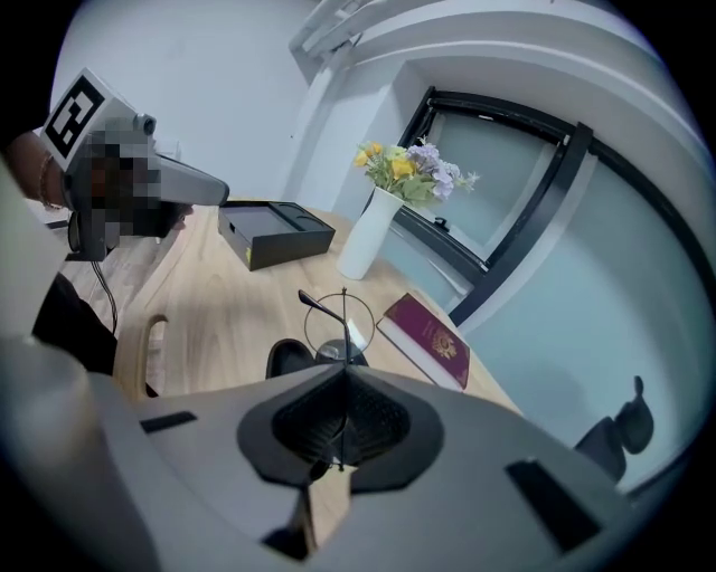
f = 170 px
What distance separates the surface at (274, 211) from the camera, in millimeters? 447
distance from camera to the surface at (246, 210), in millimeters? 393
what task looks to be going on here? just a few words handling a pair of glasses
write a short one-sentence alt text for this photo a fisheye view from a gripper over a wooden table by a window, with various items on the tabletop.
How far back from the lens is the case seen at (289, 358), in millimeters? 222
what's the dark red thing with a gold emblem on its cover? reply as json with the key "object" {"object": "book"}
